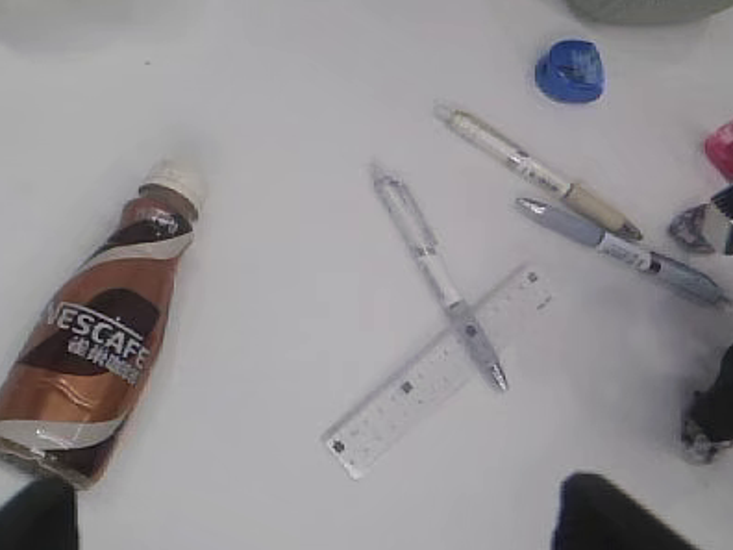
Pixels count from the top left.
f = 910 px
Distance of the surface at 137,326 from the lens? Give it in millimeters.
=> I'd say 410 mm.
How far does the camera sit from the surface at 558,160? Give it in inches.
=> About 22.8 in.
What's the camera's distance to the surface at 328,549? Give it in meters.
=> About 0.456 m.
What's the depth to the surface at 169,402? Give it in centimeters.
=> Close to 45.4 cm.
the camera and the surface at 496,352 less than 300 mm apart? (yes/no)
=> No.
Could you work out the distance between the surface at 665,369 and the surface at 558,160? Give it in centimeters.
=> About 14.2 cm.
